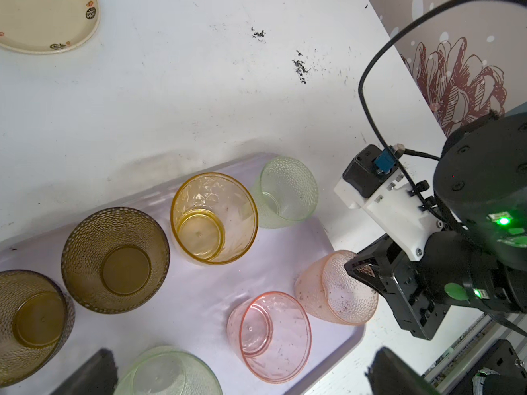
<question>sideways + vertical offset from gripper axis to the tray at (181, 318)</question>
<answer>Go 2.7in left and 5.9in down.</answer>
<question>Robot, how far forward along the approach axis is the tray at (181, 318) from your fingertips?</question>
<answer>6.0in along the approach axis.</answer>
